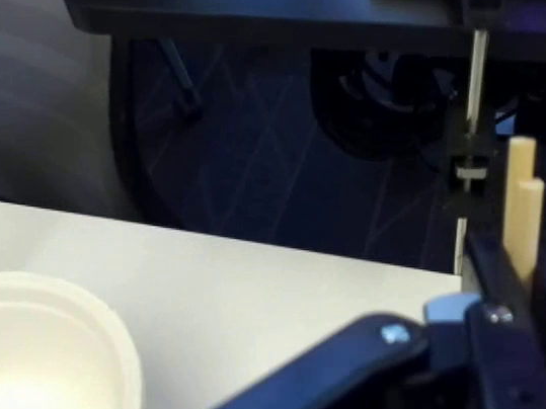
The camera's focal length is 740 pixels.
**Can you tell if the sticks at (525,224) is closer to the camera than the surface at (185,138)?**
Yes

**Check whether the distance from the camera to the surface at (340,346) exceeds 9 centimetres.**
Yes

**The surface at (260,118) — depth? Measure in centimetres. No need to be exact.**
Measured from the camera, the surface at (260,118) is 172 centimetres away.

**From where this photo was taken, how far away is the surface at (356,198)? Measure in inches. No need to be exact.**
The estimated depth of the surface at (356,198) from the camera is 59 inches.

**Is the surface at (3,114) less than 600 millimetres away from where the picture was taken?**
No

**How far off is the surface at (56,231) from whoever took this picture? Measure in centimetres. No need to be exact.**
The surface at (56,231) has a depth from the camera of 45 centimetres.

